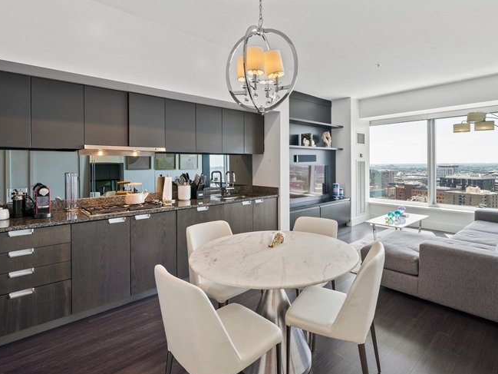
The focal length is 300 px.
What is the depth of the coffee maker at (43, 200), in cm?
244.1
